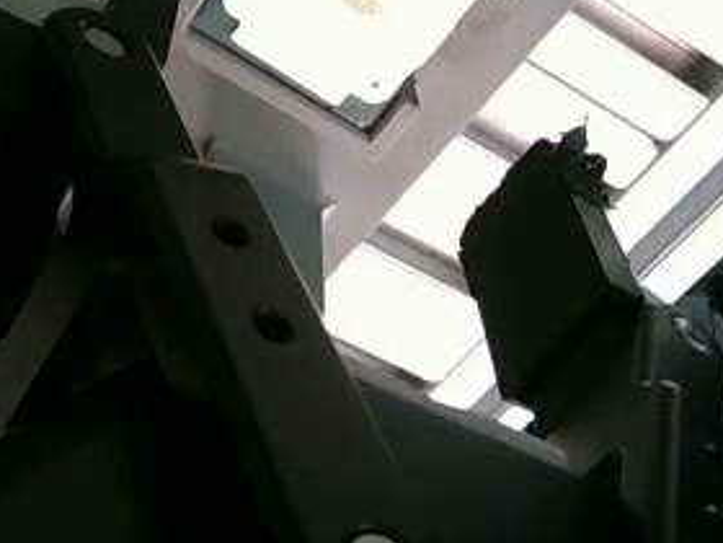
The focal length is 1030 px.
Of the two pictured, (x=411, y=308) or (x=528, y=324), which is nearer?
(x=528, y=324)

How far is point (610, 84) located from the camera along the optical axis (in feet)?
0.808

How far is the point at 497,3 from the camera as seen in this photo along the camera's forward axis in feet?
0.731

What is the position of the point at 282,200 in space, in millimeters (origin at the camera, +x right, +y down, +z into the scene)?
(-19, -17, 245)

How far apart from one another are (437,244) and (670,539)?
0.192m

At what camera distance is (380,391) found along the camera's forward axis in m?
0.089

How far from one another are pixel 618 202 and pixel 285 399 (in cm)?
20.9

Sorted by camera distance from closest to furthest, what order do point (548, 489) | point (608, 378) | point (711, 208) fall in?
1. point (548, 489)
2. point (608, 378)
3. point (711, 208)

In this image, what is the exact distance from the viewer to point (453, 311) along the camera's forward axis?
0.290 meters

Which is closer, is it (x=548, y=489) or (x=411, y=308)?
(x=548, y=489)

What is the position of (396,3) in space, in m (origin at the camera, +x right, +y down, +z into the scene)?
(0.007, -0.055, 0.206)

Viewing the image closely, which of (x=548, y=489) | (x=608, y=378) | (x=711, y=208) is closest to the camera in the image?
(x=548, y=489)

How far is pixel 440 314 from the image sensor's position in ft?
0.951

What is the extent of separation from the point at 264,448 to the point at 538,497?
0.097ft

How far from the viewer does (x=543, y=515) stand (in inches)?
3.47

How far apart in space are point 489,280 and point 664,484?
2.30 inches

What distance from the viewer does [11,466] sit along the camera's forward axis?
0.222 ft

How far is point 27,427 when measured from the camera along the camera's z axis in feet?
0.237

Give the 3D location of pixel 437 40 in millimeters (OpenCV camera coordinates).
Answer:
(16, -48, 212)

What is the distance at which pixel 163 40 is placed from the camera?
0.119 metres

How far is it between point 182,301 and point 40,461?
0.017 metres

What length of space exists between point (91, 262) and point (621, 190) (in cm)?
19.7
